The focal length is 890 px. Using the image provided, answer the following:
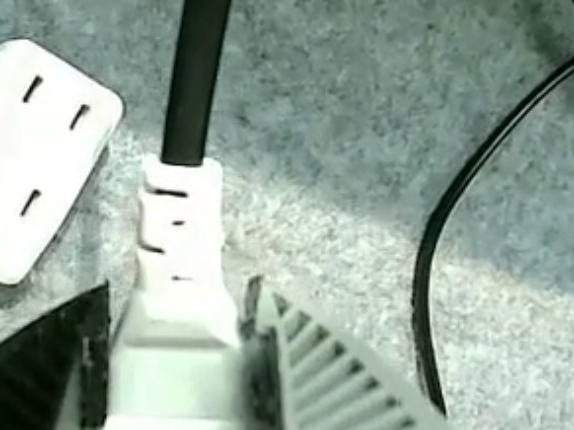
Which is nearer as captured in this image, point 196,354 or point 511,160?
point 196,354

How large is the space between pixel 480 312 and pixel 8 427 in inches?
8.10

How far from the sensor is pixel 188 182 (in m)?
0.125

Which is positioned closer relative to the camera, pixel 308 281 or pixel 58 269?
pixel 58 269

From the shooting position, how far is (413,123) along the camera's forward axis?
260 mm

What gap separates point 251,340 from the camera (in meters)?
0.129

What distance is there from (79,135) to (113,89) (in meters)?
0.023

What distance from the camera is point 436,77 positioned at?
26.1 centimetres

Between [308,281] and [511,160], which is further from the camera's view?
[511,160]

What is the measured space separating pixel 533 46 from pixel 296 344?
0.185 meters

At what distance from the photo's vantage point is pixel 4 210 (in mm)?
186

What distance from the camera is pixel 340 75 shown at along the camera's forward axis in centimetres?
24.5

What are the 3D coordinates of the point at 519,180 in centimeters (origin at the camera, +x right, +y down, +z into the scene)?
(7.0, -1.1, 28.3)

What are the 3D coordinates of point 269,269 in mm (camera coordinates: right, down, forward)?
(-5, 15, 244)

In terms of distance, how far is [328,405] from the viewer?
0.107 m

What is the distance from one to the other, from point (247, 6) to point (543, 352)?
0.498ft

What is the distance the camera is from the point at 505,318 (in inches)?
11.40

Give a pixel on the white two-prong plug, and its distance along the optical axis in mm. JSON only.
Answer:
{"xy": [174, 389], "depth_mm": 125}
